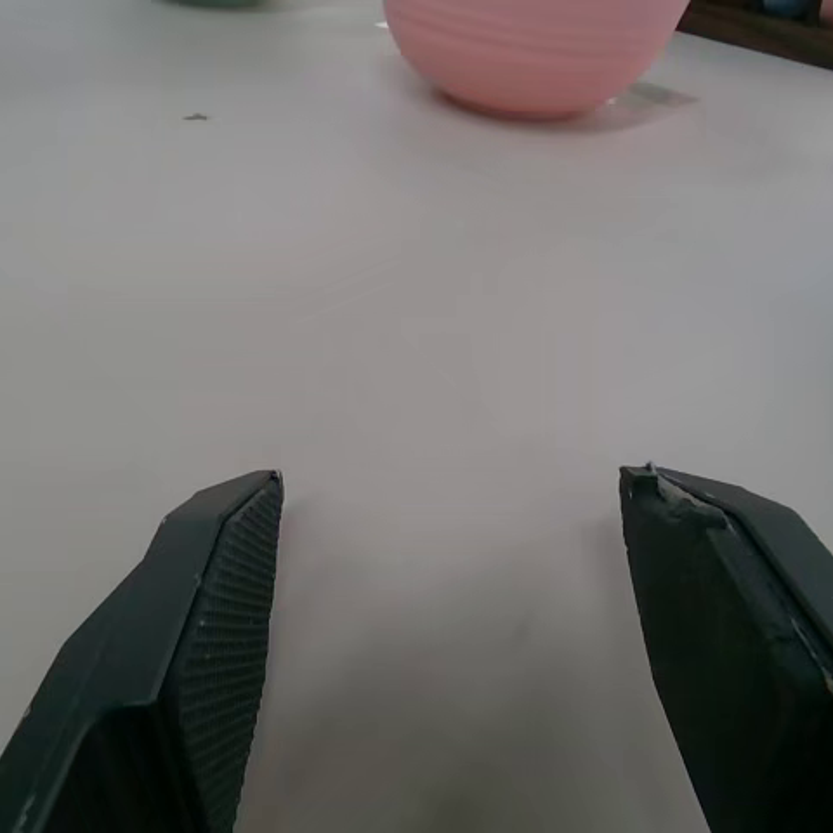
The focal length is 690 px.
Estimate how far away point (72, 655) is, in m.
0.06
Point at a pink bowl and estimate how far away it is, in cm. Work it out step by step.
Location: (526, 59)
Opposite edges: (406, 59), (653, 59)
Apparent span = 653 − 406 = 247 px
Real span ≈ 9.8 cm
Distance = focal length × real span / apparent span = 690 × 9.8 / 247 = 27.4 cm
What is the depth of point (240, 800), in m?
0.08
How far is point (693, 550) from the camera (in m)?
0.08
